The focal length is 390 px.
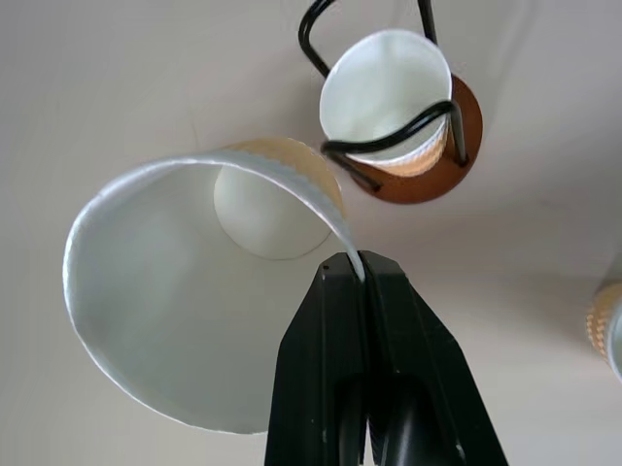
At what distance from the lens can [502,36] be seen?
0.895 ft

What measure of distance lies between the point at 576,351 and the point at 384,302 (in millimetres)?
258

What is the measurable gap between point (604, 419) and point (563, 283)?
0.091 m

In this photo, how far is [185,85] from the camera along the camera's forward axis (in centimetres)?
38.5

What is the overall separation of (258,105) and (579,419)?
34.6cm

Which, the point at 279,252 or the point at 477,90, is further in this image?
the point at 477,90

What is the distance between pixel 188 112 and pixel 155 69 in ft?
0.229

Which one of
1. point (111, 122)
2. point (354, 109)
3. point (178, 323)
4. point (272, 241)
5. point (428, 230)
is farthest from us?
point (111, 122)

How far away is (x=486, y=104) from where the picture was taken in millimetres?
278

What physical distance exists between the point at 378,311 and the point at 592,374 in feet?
0.870

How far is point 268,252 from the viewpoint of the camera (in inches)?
6.96

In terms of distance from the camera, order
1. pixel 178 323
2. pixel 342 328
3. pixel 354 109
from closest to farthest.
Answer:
1. pixel 342 328
2. pixel 178 323
3. pixel 354 109

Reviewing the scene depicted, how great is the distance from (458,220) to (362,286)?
0.231m

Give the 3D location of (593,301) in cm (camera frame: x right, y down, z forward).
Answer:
(18.8, 4.4, 25.2)

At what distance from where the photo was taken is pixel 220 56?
36.8 cm

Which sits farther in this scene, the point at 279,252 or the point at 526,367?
the point at 526,367

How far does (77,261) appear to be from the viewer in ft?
0.281

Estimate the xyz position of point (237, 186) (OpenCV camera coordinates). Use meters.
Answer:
(-0.031, -0.020, 0.161)

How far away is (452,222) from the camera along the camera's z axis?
0.942ft

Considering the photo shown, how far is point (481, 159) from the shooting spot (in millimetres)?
279

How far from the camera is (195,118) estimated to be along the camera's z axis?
378mm

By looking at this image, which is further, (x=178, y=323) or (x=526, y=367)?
(x=526, y=367)

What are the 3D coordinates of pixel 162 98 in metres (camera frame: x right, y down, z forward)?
(-0.154, -0.143, 0.397)
